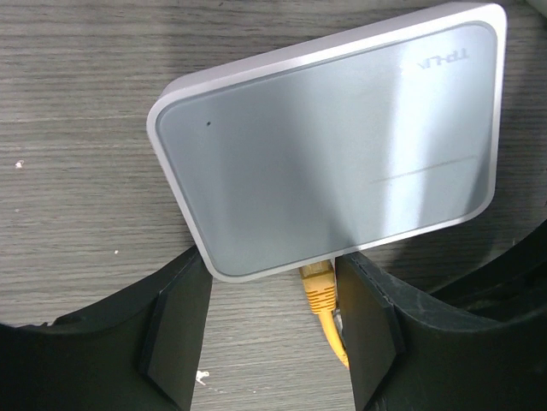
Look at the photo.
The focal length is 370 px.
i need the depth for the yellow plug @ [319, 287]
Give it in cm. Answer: About 14.6 cm
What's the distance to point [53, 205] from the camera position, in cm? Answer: About 13.5 cm
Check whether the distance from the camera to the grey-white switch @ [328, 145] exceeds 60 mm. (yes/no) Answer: Yes
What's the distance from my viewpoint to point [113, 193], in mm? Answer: About 135 mm
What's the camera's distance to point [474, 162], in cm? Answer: About 11.7 cm
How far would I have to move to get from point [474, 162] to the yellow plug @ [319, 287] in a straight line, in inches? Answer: About 2.8 in
